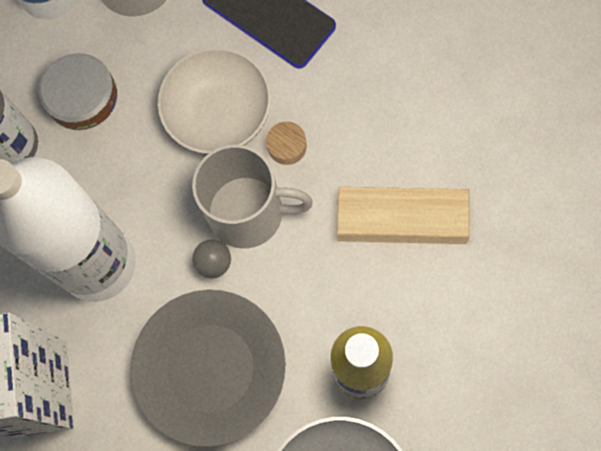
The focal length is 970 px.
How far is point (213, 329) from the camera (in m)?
1.054
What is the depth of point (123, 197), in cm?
110.4
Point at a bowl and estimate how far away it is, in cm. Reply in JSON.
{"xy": [214, 100], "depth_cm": 112.5}
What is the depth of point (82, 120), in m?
1.099
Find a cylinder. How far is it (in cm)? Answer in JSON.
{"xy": [286, 143], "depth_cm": 108.8}
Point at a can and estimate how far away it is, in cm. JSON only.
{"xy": [78, 91], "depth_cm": 110.4}
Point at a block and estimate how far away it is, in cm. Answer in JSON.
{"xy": [403, 215], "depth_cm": 104.4}
